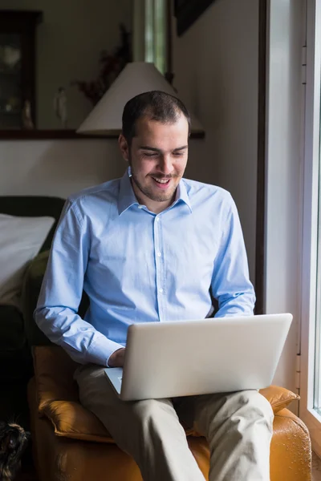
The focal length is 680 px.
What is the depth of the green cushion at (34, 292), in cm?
215.1
